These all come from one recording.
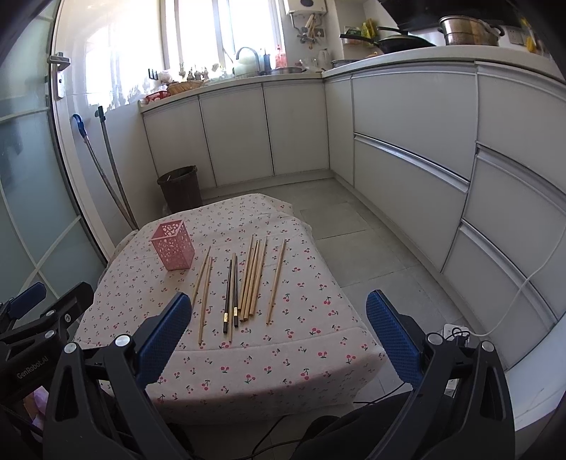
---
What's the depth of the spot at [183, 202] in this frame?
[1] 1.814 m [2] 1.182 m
[2]
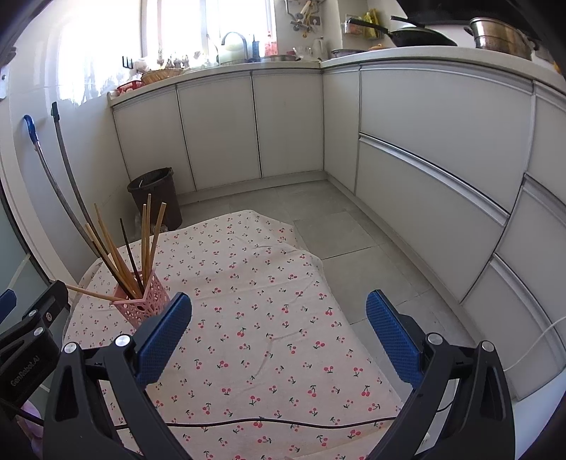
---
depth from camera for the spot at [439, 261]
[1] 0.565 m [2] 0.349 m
[1]
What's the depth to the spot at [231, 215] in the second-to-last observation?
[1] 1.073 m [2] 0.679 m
[2]
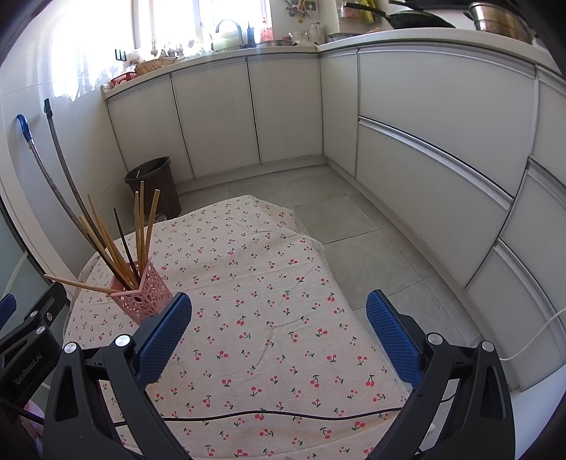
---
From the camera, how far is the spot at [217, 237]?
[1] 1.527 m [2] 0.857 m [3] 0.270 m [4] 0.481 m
[4]
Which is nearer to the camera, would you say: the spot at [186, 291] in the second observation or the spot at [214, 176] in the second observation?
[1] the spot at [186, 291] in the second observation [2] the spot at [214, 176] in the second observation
[1]
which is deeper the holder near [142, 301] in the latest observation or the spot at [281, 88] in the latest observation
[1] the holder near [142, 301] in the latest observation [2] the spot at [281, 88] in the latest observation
[2]
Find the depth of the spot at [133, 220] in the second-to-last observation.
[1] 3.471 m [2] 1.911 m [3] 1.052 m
[3]
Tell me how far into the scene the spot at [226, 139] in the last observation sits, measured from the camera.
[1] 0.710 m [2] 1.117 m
[2]
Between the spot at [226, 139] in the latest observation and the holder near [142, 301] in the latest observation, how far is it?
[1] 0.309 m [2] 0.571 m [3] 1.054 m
[3]
